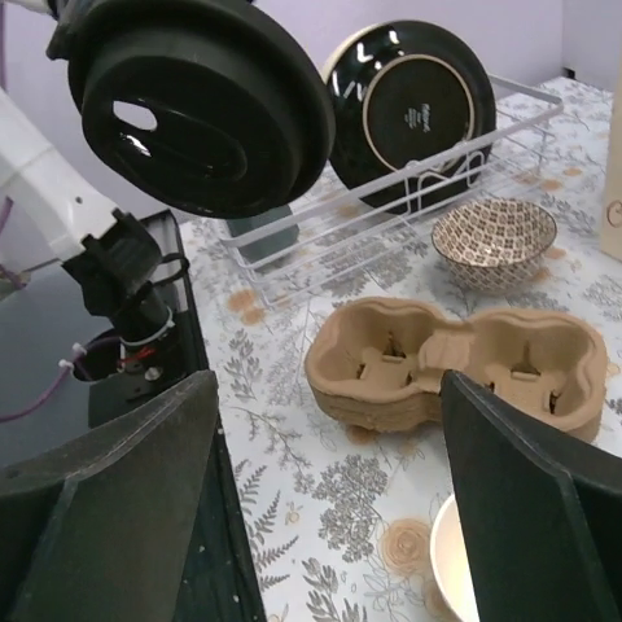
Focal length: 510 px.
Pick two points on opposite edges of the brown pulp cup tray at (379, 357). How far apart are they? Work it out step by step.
Actual size: about 21.0 cm
Opposite edges: (306, 361), (605, 374)
Size in the image = sqrt((605 - 306)^2 + (374 - 361)^2) = 299 px
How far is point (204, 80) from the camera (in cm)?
14.2
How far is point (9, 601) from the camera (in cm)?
6.1
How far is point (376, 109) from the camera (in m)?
0.570
